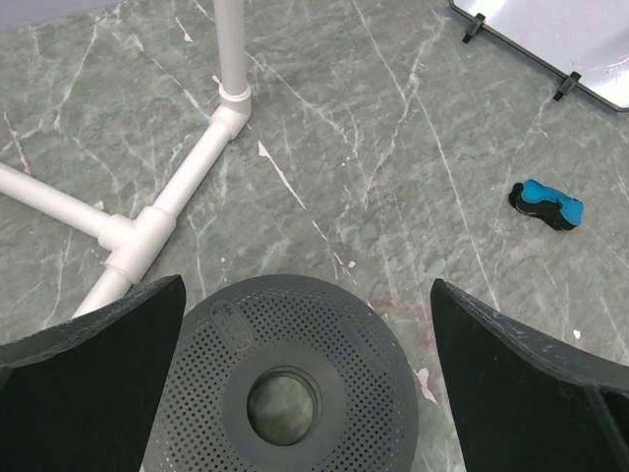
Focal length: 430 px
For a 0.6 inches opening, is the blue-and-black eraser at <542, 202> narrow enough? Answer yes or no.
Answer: no
